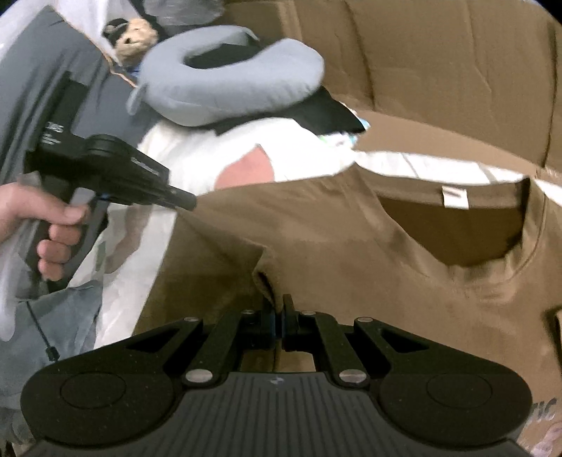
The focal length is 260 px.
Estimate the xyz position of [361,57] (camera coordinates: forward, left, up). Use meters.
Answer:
(0.325, -0.131, 0.286)

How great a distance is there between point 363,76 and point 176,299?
421 mm

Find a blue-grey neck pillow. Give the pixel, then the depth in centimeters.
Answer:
(228, 84), 27.2 centimeters

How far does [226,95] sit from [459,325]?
326 mm

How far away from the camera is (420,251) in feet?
0.553

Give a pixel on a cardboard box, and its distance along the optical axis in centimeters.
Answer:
[439, 70], 24.2 centimeters

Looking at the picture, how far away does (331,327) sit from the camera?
8.4 centimetres

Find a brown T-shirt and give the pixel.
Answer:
(351,246)

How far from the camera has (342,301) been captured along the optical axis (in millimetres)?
159

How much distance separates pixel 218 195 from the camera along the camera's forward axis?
250 millimetres

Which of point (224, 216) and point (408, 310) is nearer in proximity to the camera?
point (408, 310)

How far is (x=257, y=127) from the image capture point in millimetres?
285

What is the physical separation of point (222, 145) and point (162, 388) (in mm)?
288

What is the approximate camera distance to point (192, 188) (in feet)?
0.942

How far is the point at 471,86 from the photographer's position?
0.218 m

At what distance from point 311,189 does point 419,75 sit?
255 mm

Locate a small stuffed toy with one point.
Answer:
[135, 37]

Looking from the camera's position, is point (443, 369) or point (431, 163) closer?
point (443, 369)

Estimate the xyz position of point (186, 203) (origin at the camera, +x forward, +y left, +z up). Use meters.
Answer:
(0.241, 0.090, 0.035)

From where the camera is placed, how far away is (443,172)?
0.227 meters

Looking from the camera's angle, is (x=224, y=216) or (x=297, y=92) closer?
(x=224, y=216)
